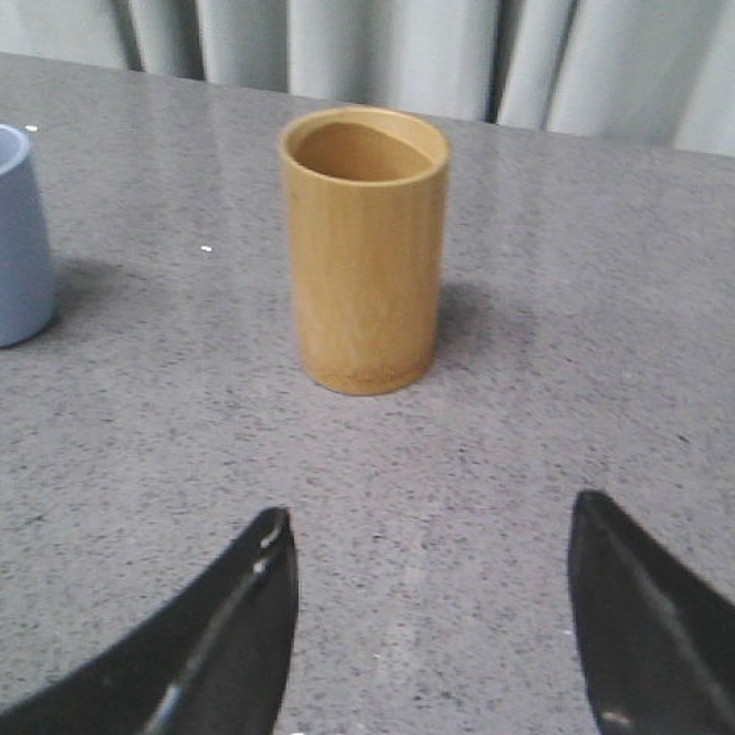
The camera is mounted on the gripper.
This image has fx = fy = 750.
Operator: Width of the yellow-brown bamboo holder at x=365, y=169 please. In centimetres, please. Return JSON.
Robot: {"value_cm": 7.3}
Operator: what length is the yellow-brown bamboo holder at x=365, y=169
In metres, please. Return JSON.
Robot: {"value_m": 0.147}
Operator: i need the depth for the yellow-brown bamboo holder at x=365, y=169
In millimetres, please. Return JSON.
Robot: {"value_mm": 397}
